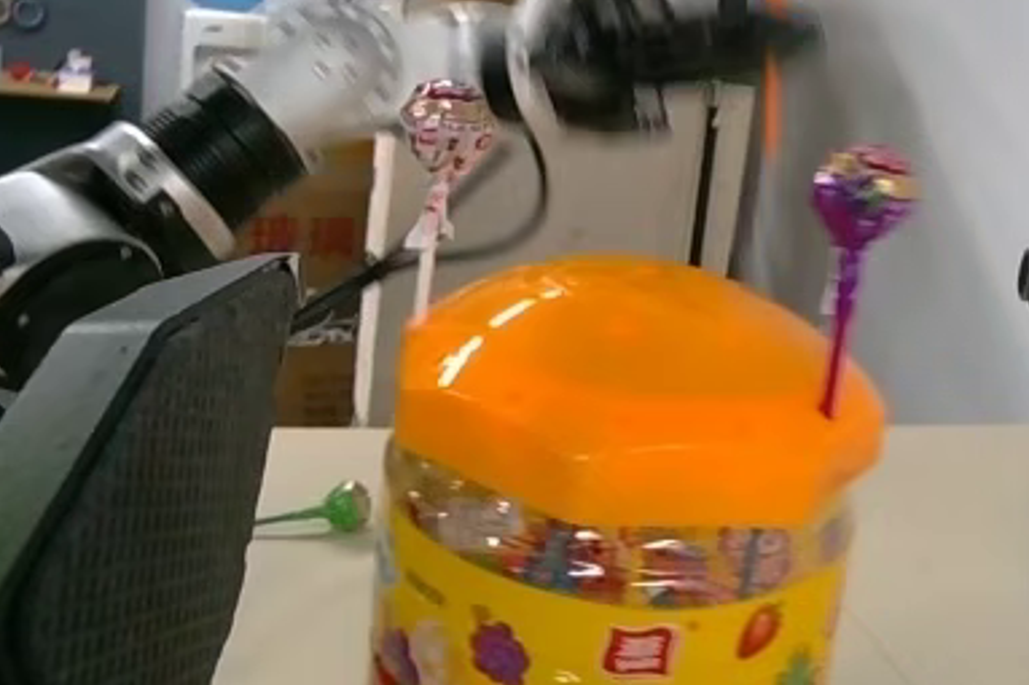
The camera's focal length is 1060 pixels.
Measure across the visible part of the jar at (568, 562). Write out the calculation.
Actual span ≈ 13.5 cm
Edge pixels: (376, 552), (843, 578)
Apparent span = sqrt((843 - 376)^2 + (578 - 552)^2) = 468 px
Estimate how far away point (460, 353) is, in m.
0.295
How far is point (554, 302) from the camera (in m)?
0.307
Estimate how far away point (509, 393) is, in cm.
27.8
